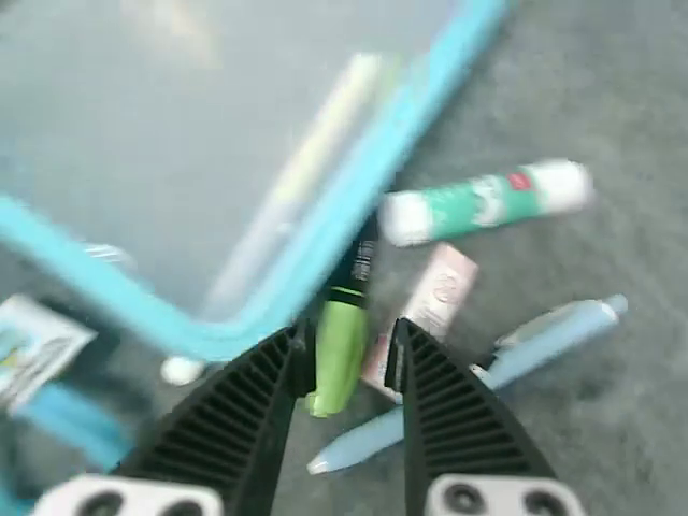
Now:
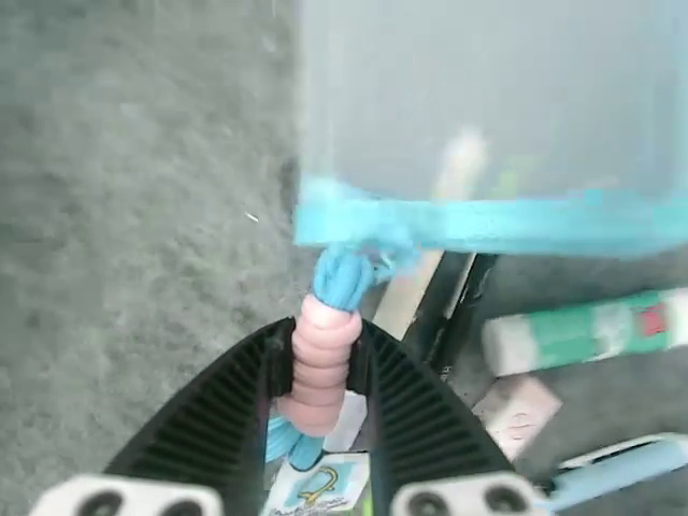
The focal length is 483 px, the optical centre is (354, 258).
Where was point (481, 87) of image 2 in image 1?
[359, 28]
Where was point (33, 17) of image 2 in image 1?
out of view
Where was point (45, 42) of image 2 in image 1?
out of view
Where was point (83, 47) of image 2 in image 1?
out of view
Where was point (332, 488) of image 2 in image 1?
hidden
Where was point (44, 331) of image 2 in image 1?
out of view
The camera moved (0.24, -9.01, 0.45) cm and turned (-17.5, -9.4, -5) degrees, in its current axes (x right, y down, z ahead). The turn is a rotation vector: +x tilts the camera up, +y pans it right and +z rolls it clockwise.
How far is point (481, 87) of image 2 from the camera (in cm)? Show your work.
In image 1: (359, 28)
Lens distortion: small
Corrected for the turn = (359, 28) rotated by (17.5, 9.4, 5) degrees = (484, -194)
Parallax in y = -194 - 87 = -281 px
Pixels from centre = -194 - 258 = -452 px
Depth = (focal length · move down - pixels from centre · move ahead) / parallax = (483 · (-9.01) - (-452) · 0.45) / (-281) = (-4351.83 - (-203.4)) / (-281) = -4148.43 / (-281) = 14.8 cm
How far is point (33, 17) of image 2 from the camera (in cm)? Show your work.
In image 1: out of view, so can't triangulate
Depth by eye ≈ 13.8 cm
